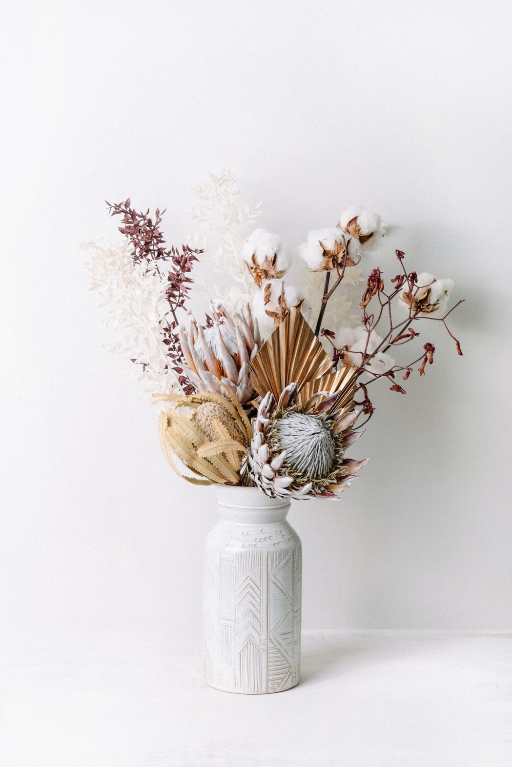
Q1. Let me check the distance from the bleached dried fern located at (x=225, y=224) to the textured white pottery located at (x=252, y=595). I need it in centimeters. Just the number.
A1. 46.2

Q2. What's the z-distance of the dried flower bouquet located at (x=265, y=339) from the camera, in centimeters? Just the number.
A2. 130.9

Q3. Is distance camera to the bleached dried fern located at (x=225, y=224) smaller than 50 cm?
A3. no

